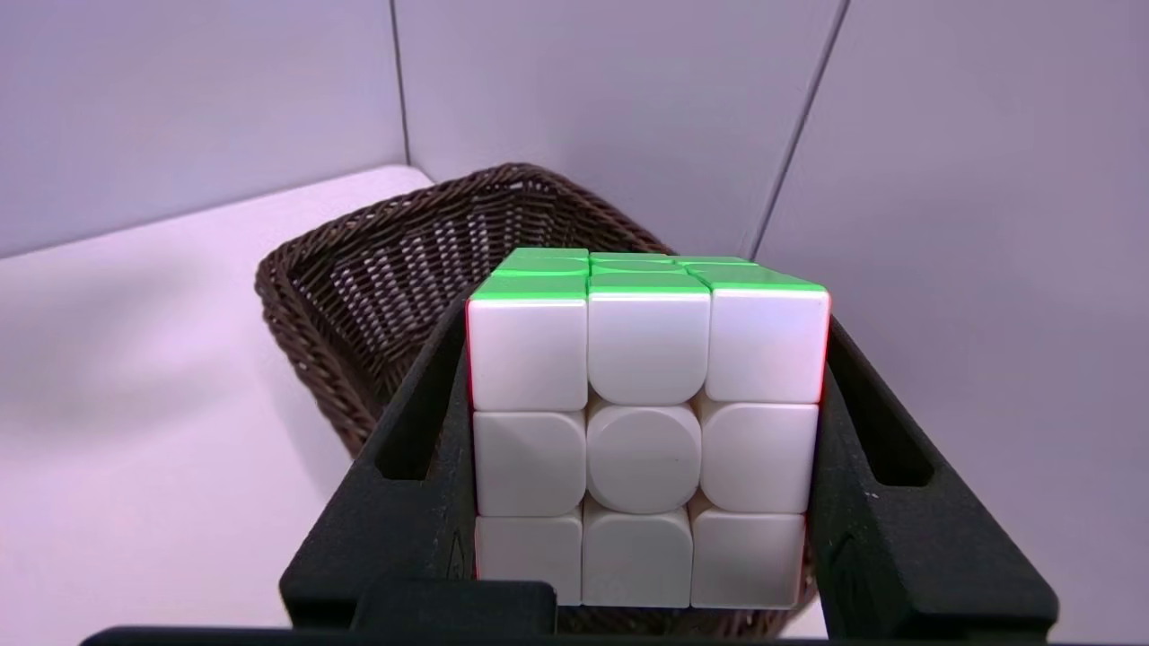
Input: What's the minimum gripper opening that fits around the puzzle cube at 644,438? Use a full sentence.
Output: Side to side, the width of the puzzle cube at 644,438 is about 2.0cm.
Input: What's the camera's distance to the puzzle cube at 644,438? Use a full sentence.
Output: The range from the camera to the puzzle cube at 644,438 is 10.2cm.
